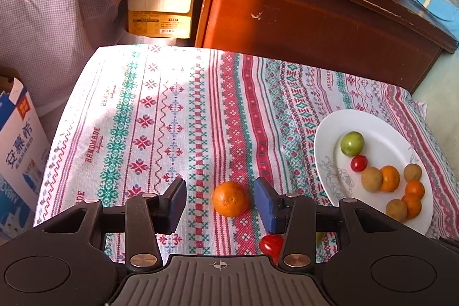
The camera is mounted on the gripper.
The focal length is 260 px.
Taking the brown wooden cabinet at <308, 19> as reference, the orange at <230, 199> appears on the left side in the photo.
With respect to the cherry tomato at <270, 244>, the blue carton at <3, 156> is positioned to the left in the frame.
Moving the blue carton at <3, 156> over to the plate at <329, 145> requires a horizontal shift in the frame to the right.
